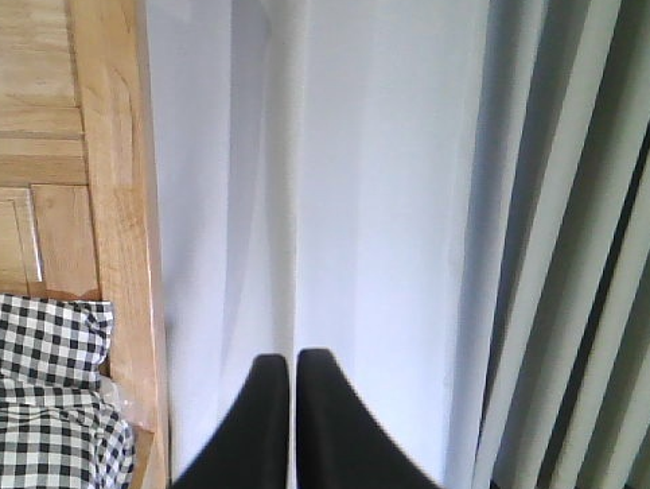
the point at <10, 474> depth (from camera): 61.8 centimeters
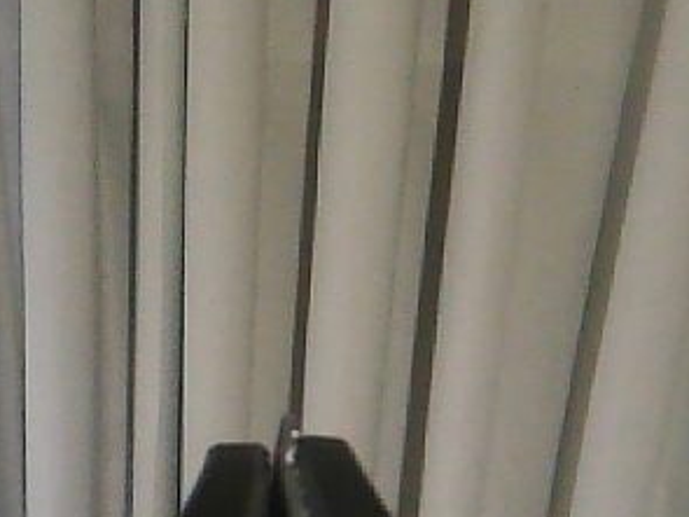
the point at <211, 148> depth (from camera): 89.6 centimeters
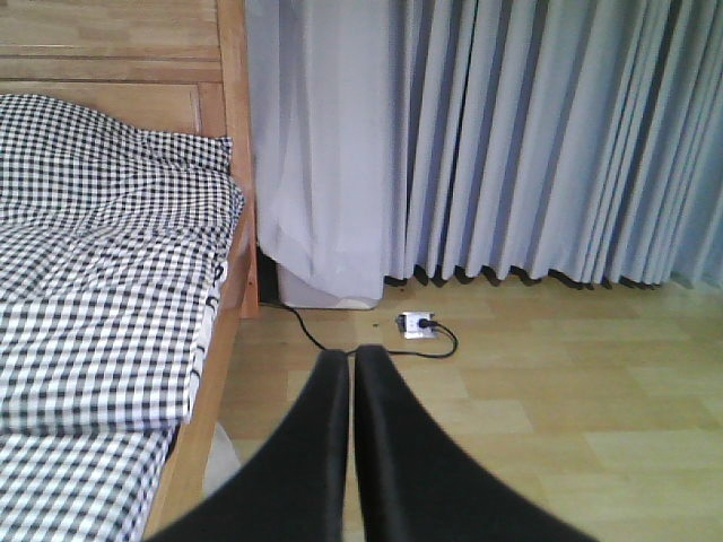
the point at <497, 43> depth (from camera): 171.6 centimeters
